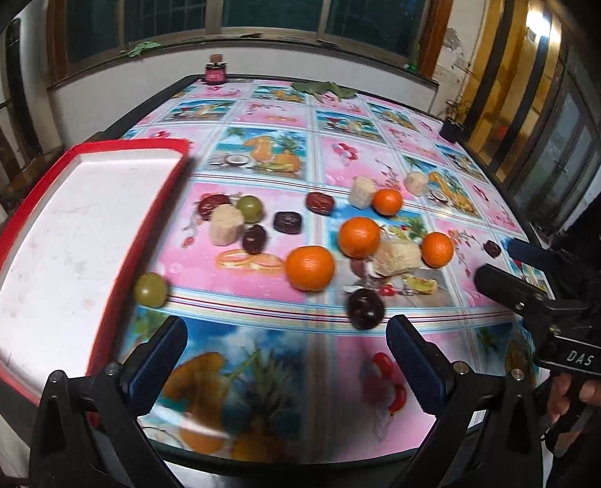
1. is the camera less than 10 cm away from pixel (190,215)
no
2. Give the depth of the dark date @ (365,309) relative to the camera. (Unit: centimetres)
15.4
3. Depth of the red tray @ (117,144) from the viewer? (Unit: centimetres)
22.7
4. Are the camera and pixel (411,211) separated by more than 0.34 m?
no
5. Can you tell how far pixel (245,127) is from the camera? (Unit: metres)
0.341
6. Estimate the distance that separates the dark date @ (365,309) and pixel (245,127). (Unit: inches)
12.8
